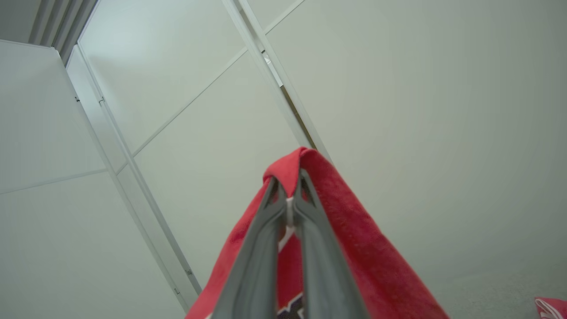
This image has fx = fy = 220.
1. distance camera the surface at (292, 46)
78.1 centimetres
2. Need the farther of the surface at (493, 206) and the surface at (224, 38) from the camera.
the surface at (224, 38)
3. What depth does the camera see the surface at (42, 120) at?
100.4 centimetres
